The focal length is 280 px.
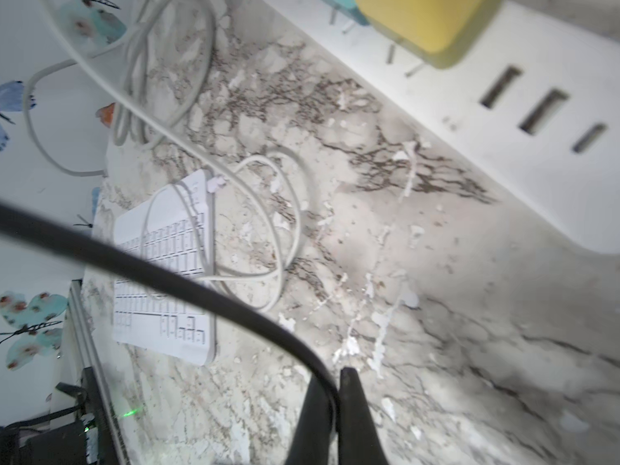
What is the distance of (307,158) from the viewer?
168 mm

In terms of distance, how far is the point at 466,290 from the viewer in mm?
106

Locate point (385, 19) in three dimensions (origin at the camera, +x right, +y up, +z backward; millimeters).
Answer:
(24, 64, -86)

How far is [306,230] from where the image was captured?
0.165 m

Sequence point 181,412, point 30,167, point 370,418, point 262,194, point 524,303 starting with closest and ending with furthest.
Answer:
point 370,418
point 524,303
point 262,194
point 181,412
point 30,167

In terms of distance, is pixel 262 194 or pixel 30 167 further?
pixel 30 167

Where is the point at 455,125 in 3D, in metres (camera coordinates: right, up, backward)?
(0.048, 0.033, -0.088)

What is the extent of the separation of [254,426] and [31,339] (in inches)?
24.54

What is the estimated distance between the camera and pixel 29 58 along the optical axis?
1.411 feet

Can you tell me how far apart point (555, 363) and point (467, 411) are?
0.117 feet

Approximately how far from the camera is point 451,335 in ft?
0.358

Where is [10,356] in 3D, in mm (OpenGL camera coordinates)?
(-554, -215, -553)

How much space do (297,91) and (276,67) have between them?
0.104ft

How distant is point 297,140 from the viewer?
0.573 feet

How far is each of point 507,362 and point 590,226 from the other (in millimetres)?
54

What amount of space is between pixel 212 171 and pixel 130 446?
0.312m

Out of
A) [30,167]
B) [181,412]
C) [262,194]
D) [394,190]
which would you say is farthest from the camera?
[30,167]

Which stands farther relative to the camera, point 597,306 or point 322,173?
point 322,173

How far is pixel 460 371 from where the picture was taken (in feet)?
0.348

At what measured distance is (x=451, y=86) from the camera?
0.295 ft

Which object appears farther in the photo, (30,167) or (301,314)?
(30,167)

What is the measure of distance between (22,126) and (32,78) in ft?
0.290

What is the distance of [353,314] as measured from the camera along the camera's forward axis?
14.0 cm
